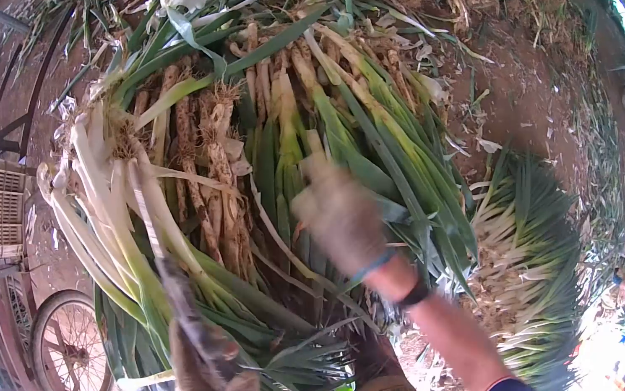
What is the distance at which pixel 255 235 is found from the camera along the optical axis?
583 millimetres

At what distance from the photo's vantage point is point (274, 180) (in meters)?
0.558

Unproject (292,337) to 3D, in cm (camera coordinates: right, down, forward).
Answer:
(-4.7, 33.1, 53.6)

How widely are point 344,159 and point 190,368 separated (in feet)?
1.466

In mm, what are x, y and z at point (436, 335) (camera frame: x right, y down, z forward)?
(165, 180, 273)

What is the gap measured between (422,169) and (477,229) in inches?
38.31

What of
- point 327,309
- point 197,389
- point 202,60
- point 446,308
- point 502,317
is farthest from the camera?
point 502,317

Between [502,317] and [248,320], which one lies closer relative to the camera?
[248,320]

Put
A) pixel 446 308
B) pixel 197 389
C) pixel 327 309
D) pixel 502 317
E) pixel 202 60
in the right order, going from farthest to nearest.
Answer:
pixel 502 317 > pixel 327 309 > pixel 202 60 > pixel 446 308 > pixel 197 389

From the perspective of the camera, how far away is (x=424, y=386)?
129.5 cm

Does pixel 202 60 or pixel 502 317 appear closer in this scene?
pixel 202 60

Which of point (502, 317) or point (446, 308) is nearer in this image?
point (446, 308)

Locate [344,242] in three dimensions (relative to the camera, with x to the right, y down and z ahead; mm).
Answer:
(38, 55, 300)

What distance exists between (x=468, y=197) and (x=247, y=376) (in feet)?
2.755

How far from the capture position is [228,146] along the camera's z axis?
473 mm

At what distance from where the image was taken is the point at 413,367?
1292mm

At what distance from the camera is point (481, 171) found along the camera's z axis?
49.49 inches

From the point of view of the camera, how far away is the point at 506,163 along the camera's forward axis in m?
1.242

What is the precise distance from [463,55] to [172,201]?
169.2 cm

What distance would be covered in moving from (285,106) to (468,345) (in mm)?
566

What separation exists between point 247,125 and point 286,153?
12.0cm

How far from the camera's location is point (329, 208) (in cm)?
31.3

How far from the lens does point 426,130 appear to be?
68.0cm
